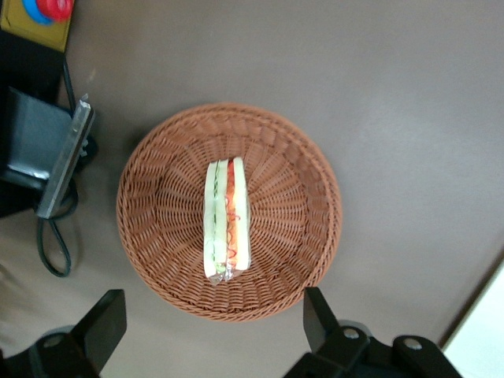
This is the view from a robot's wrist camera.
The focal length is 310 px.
(1) the basket @ (291, 180) how wide
A) 50 centimetres
B) 86 centimetres
C) 29 centimetres
D) 149 centimetres
Solution: C)
